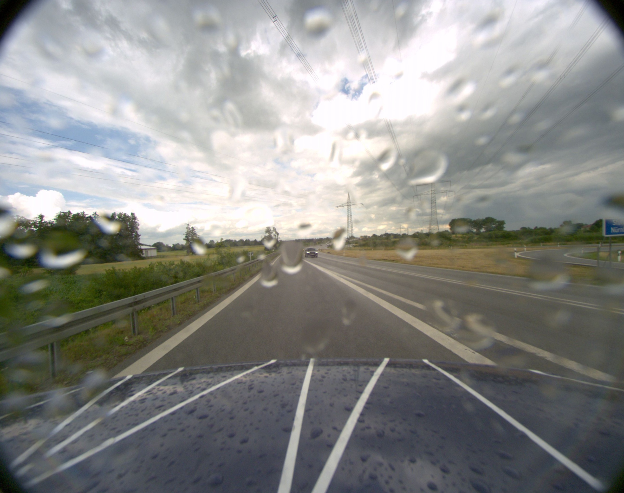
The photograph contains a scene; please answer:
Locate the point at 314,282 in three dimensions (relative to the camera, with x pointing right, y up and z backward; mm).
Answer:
(67, -1553, -10246)

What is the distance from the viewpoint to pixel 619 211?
8.85m

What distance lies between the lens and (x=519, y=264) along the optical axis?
1769 centimetres

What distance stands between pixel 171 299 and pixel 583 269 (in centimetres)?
2197

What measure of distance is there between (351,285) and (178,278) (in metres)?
8.02

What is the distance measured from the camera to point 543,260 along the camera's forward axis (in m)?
20.5

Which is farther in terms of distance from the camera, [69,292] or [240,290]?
[69,292]

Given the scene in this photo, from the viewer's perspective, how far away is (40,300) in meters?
7.59

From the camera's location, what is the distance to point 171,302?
5.30 m

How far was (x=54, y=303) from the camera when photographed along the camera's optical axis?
7.27m

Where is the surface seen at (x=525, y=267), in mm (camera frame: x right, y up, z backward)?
(15404, -1375, -15926)

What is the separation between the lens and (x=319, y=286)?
911 cm

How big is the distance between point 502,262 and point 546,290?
15028mm

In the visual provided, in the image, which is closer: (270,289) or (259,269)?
(270,289)

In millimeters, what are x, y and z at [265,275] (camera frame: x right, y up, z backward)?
(-2907, -1615, -13481)

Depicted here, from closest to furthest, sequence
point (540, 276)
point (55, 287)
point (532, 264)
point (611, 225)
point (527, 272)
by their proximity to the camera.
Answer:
point (611, 225)
point (540, 276)
point (527, 272)
point (532, 264)
point (55, 287)

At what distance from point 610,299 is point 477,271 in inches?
315

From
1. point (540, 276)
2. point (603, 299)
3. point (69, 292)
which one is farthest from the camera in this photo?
point (69, 292)

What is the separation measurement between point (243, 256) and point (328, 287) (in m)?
15.8

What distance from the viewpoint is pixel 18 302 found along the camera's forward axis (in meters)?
7.28

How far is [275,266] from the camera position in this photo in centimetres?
1909

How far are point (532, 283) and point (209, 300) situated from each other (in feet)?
42.0

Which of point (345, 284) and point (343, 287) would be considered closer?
point (343, 287)
